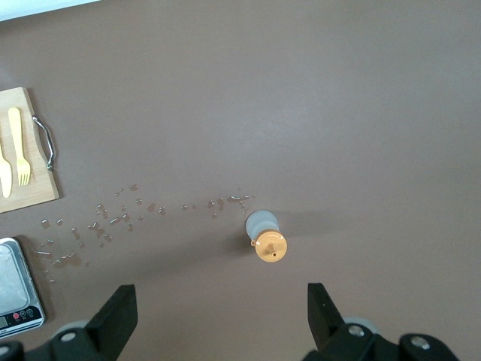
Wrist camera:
How far past the fingertips, in the pointing direction, is the bottle near <266, 240> (cm)? Roughly is fine.
=> Something like 31 centimetres.
Could you work out how far sideways the hand has to go to line up with the bottle near <266, 240> (cm)? Roughly is fine.
=> Something like 5 centimetres right.
